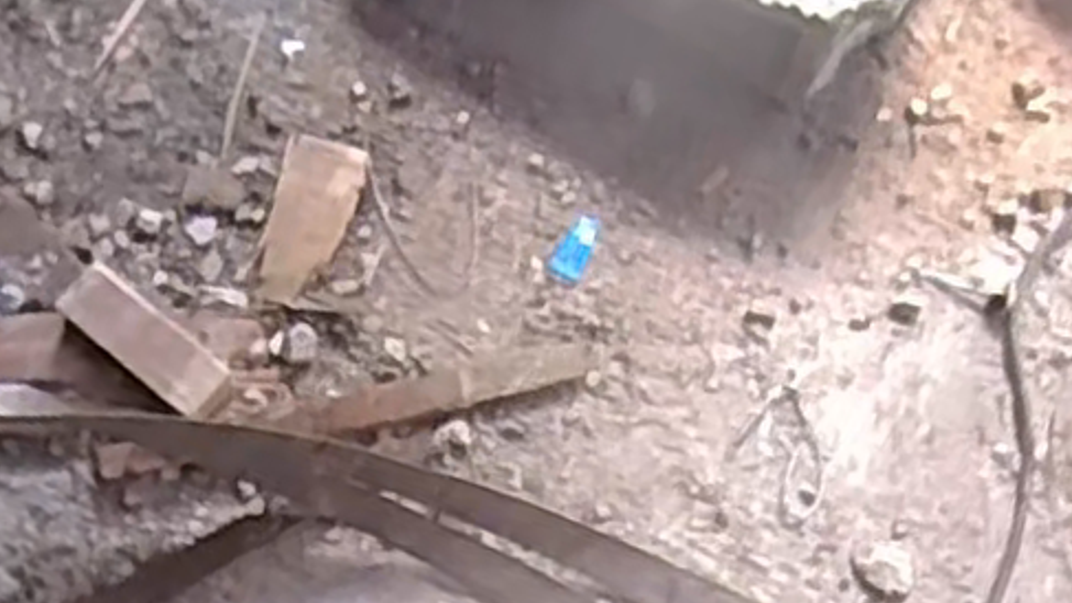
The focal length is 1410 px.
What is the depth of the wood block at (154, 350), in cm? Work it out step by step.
Endpoints: (73, 280), (222, 405)
Actual size ≈ 13.7 cm
Size in pixels = √((222 − 73)² + (405 − 280)²) = 194 px
Depth = focal length × actual size / size in pixels = 1410 × 13.7 / 194 = 99.6 cm
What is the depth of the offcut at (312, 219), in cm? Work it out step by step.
Endpoints: (332, 140), (286, 304)
Actual size ≈ 12.6 cm
Size in pixels = √((332 − 286)² + (304 − 140)²) = 170 px
Depth = focal length × actual size / size in pixels = 1410 × 12.6 / 170 = 104.5 cm
